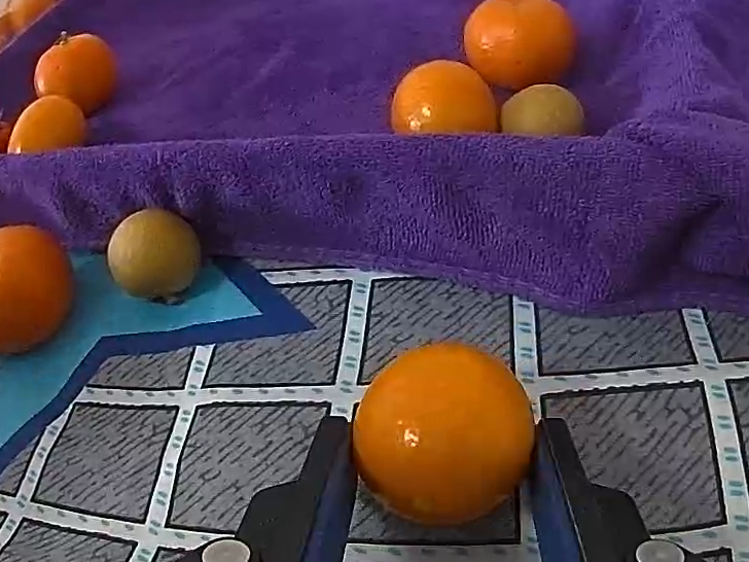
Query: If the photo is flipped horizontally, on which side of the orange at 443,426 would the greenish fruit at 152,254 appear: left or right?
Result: Right
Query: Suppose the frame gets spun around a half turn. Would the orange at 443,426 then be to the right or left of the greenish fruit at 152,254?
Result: Left
